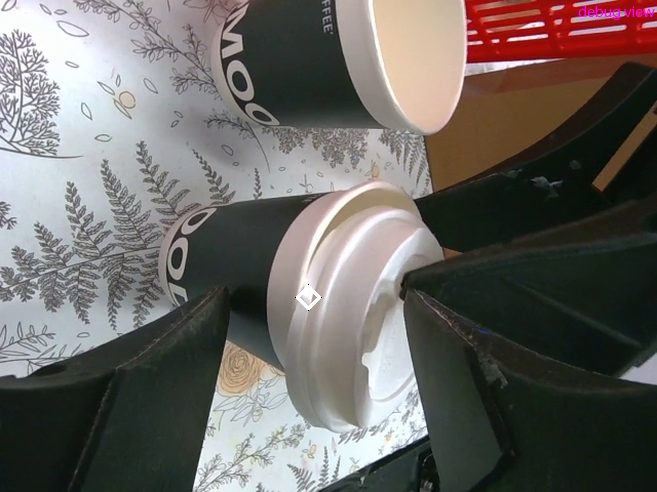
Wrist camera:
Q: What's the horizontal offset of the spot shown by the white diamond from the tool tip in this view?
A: left 2 millimeters
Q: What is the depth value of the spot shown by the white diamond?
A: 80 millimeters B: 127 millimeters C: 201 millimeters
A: B
